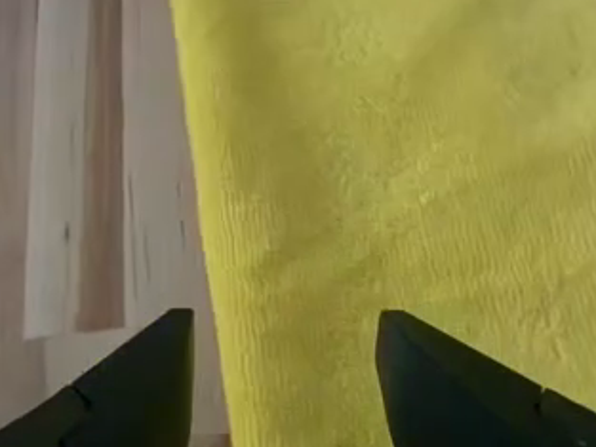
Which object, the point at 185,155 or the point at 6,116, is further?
the point at 6,116

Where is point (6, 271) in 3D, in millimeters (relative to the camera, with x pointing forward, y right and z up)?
(244, -120, -20)

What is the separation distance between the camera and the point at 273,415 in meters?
0.20

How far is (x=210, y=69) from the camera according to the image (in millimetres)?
245

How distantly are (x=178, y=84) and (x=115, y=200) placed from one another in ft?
0.18

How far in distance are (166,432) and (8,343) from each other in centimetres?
18.4

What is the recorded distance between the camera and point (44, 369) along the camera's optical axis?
0.23m

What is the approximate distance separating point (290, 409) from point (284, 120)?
0.342 ft

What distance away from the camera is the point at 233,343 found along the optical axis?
0.674 feet

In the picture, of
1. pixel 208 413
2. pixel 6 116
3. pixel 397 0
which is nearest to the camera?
pixel 208 413

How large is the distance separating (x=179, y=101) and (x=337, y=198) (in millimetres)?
81

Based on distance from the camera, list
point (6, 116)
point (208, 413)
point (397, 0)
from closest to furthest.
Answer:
point (208, 413) → point (397, 0) → point (6, 116)

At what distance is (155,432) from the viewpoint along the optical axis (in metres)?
0.07

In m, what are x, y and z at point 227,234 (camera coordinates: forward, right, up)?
(0.221, -0.026, -0.004)

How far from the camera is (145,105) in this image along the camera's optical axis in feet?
0.83

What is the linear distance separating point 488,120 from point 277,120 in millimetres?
74

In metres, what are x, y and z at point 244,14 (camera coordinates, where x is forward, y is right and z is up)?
(0.251, -0.022, 0.085)

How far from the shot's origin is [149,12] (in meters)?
0.27

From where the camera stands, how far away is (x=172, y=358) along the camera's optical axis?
8.1cm

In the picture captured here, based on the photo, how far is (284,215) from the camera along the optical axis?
0.22m

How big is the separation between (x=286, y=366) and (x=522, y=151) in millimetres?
105

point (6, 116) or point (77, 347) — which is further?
point (6, 116)

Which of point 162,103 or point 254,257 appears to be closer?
point 254,257
